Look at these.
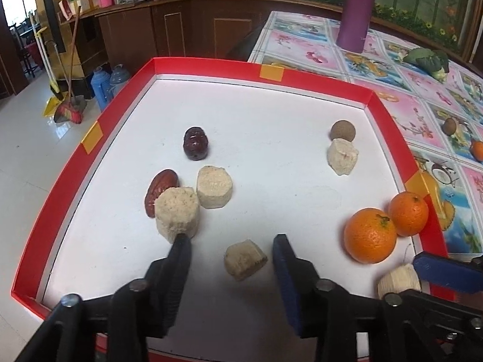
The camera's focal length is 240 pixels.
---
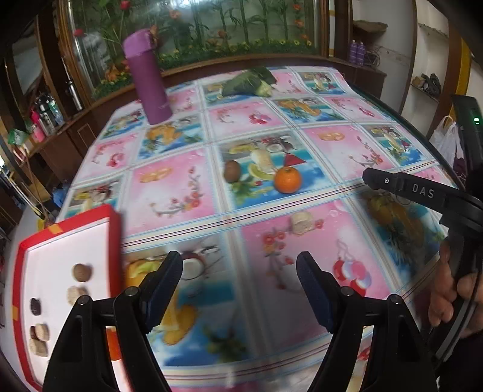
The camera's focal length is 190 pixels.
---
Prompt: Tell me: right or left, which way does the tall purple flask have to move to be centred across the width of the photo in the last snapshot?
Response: right

